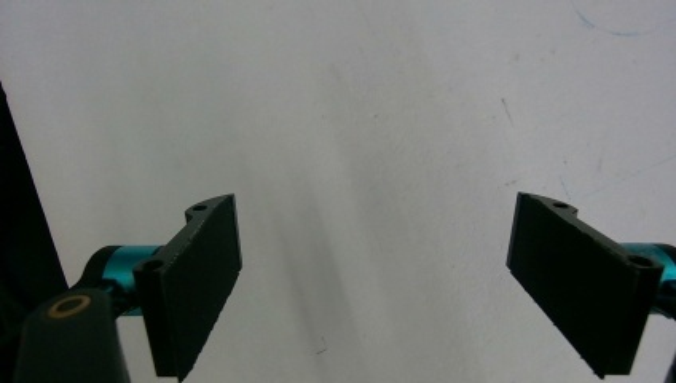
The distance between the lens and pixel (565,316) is 8.0cm.
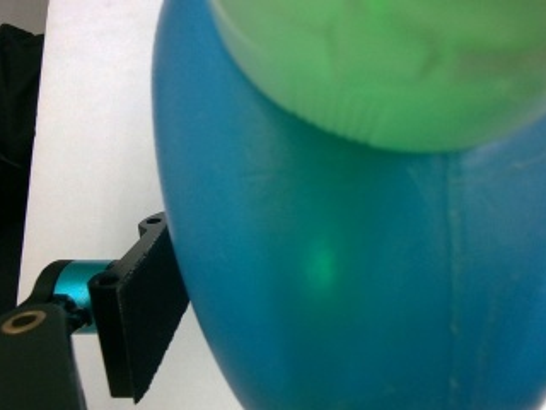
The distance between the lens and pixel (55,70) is 23.7cm.
